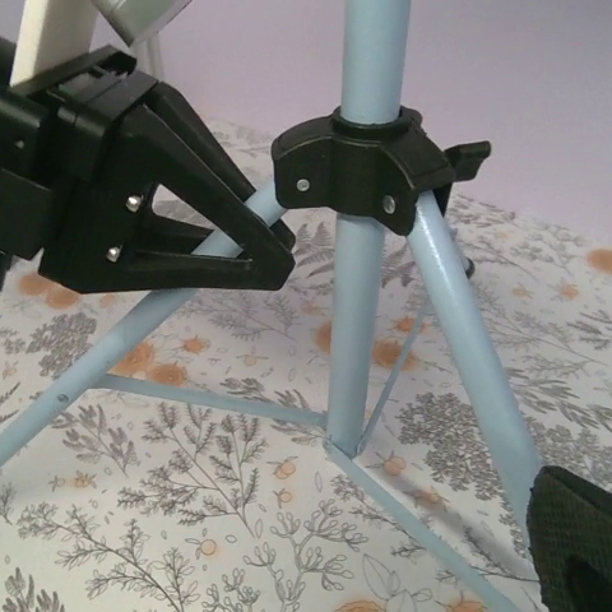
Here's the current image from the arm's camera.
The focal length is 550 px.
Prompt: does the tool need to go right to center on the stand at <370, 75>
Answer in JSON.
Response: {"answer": true}

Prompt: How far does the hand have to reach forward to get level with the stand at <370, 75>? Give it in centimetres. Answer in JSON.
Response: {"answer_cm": 11.1}

